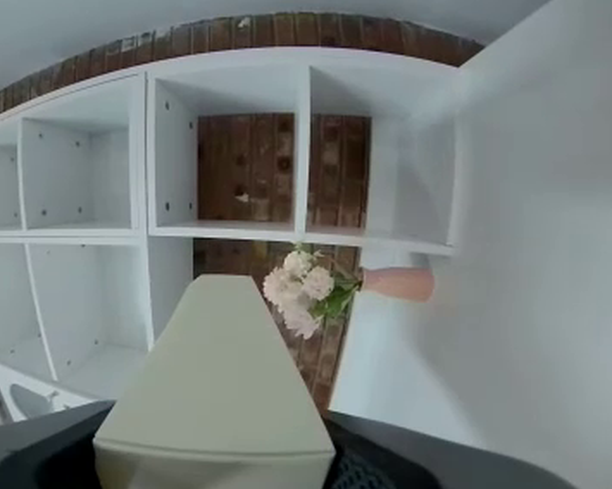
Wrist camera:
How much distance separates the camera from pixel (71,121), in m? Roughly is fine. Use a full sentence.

Pixel (71,121) appears at a camera distance of 0.42 meters.

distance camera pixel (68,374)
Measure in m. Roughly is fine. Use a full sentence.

Relative to the camera, pixel (68,374) sits at a depth of 0.45 meters.

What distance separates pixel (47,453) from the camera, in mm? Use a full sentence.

Seen from the camera, pixel (47,453) lies at a depth of 25 millimeters.

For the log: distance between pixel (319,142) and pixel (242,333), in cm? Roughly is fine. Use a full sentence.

In the real scene, pixel (319,142) and pixel (242,333) are separated by 66 centimeters, point to point.

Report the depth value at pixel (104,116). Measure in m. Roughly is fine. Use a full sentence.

Pixel (104,116) lies at roughly 0.45 meters from the camera.

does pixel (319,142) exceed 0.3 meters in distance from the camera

Yes.

